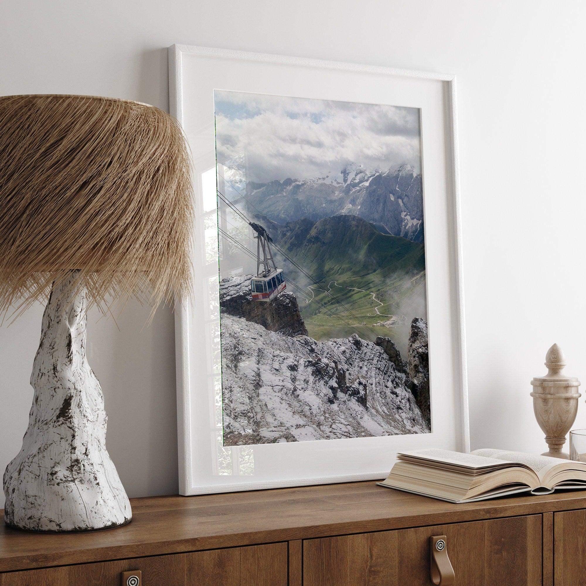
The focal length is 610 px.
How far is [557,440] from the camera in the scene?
1521 mm

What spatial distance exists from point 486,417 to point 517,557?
1.57 feet

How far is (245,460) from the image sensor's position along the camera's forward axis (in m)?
1.34

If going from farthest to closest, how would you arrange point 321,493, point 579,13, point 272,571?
point 579,13 > point 321,493 > point 272,571

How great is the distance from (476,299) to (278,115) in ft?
2.27

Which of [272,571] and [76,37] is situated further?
[76,37]

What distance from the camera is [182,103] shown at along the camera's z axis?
134 centimetres

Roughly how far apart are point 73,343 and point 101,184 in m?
0.30

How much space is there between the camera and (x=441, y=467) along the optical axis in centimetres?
125

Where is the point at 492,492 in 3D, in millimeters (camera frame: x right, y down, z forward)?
(392, 392, 1211)

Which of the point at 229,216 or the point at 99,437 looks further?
the point at 229,216

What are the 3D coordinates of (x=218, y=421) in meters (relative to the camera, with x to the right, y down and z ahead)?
(-0.16, 0.28, 1.33)

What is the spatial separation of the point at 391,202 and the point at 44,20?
87cm

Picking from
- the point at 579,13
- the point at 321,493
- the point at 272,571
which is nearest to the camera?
the point at 272,571

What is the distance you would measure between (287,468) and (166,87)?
888mm

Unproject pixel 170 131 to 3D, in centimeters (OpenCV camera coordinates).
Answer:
(-20, -27, 103)

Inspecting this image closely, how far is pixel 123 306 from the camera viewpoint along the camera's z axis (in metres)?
1.30

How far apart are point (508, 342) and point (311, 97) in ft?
2.69

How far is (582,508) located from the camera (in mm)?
1220

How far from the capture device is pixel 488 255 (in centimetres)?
162

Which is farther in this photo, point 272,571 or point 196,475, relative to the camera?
point 196,475

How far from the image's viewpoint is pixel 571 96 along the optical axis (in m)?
1.74

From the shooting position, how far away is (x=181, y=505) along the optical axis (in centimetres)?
120
